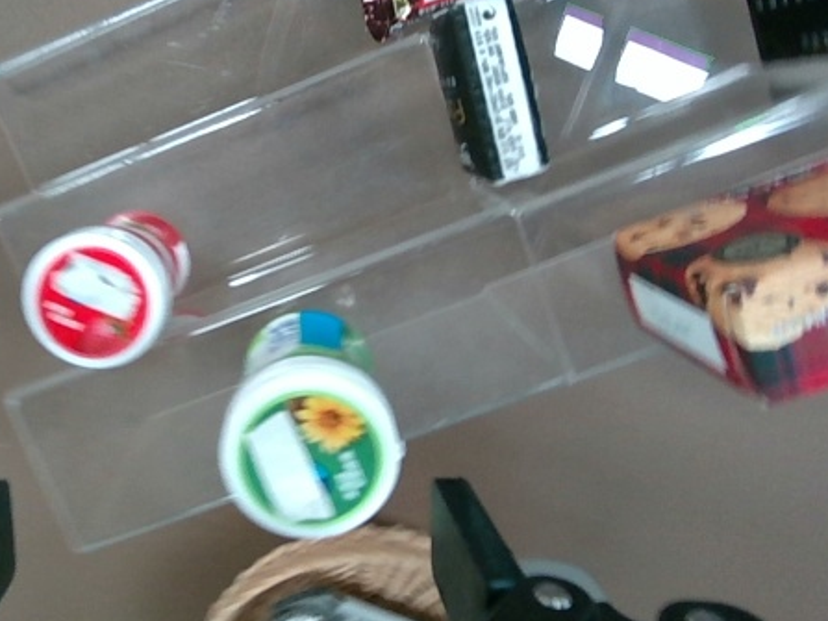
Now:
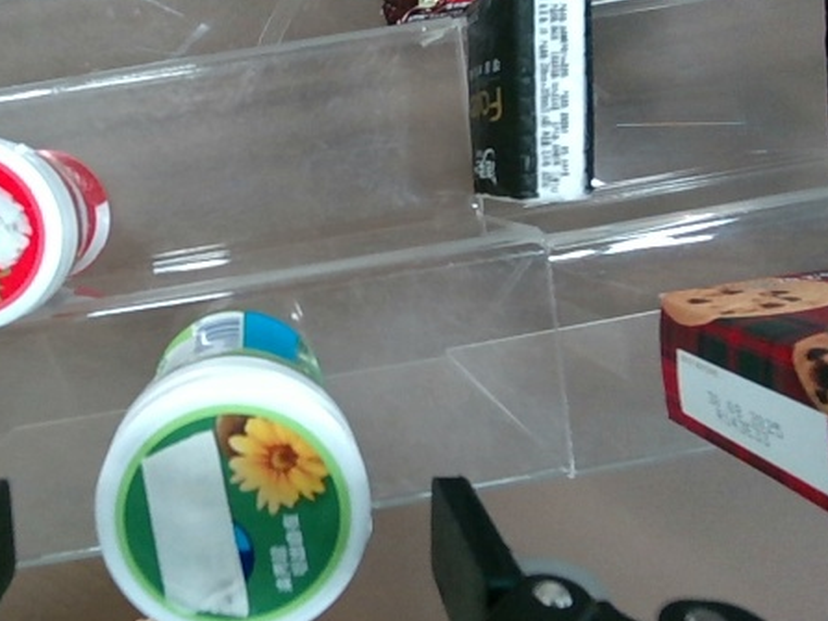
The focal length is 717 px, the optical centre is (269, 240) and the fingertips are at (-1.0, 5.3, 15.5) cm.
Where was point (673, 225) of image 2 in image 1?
[615, 177]
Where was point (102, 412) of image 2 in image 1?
[211, 393]
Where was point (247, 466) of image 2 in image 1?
[311, 427]
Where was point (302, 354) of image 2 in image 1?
[344, 339]
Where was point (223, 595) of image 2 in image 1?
[313, 508]
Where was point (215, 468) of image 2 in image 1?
[291, 432]
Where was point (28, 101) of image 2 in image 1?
[105, 177]
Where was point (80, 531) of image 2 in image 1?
[213, 487]
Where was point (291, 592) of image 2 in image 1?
[357, 498]
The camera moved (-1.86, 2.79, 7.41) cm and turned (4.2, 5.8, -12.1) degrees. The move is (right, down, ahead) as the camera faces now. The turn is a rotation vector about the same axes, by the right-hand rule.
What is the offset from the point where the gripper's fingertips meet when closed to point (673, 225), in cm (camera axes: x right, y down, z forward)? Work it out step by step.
Same point in image 1: (615, 177)
Lens distortion: small
With the camera's turn undone = (615, 177) rotated by (-4.2, -5.8, 12.1) degrees = (530, 294)
Shift in x = 530 - 673 = -143 px
Pixels from centre = 530 - 269 = 261 px
Depth = (focal length * move right - pixels from centre * move ahead) / shift = (717 * (-1.86) - 261 * 7.41) / (-143) = (-1333.62 - 1934.01) / (-143) = -3267.63 / (-143) = 22.9 cm
Right of the camera ~ 13.1 cm
Down from the camera ~ -0.5 cm
From the fingertips = (right, down, depth) - fingertips = (13.1, -0.5, 22.9) - (-1.0, 5.3, 15.5) = (14.1, -5.8, 7.4) cm
If I closed now, would that point be between the fingertips? no
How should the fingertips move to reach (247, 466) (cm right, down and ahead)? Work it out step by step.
Same point in image 1: (311, 427)
Lens distortion: small
With the camera's turn undone = (311, 427) rotated by (-4.2, -5.8, 12.1) degrees = (192, 482)
Shift in x = 192 - 247 = -55 px
Pixels from centre = 192 - 269 = -77 px
Depth = (focal length * move right - pixels from centre * move ahead) / shift = (717 * (-1.86) - (-77) * 7.41) / (-55) = (-1333.62 - (-570.57)) / (-55) = -763.05 / (-55) = 13.9 cm
Right of the camera = (x - centre x) * depth / focal length = (247 - 269) * 13.9 / 717 = -0.4 cm
Down from the camera = (y - centre y) * depth / focal length = (466 - 240) * 13.9 / 717 = 4.4 cm
From the fingertips = (right, down, depth) - fingertips = (-0.4, 4.4, 13.9) - (-1.0, 5.3, 15.5) = (0.6, -0.9, -1.6) cm
If I closed now, would that point be between the fingertips? maybe
